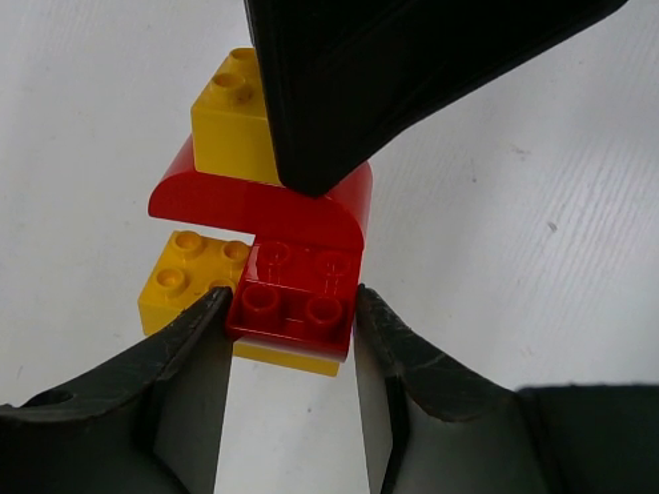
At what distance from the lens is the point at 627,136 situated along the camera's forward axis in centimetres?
34.1

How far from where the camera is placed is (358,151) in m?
0.115

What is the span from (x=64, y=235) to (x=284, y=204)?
0.286 metres

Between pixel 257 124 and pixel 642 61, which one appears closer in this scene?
pixel 257 124

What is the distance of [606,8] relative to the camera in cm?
8.2

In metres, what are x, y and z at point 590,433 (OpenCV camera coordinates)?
(0.016, 0.011, 0.032)

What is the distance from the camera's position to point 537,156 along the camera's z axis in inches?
13.56

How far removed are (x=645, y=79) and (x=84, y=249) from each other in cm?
39.4

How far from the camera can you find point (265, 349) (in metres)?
0.143

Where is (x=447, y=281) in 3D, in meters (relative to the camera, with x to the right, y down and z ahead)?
(0.080, 0.023, 0.355)

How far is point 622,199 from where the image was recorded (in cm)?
34.5

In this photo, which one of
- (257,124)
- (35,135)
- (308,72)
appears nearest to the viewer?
(308,72)

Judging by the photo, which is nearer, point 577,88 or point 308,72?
point 308,72

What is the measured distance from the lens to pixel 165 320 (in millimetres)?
158

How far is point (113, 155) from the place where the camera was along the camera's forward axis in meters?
0.357

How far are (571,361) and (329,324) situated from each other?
286 mm

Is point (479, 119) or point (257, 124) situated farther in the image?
point (479, 119)

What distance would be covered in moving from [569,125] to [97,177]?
321 millimetres

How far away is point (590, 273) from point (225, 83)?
30.2 cm

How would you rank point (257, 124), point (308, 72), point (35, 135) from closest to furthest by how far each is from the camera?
point (308, 72)
point (257, 124)
point (35, 135)

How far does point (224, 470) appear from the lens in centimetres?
37.5

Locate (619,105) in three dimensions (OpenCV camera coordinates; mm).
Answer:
(187, -91, 339)

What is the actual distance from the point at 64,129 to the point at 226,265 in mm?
263
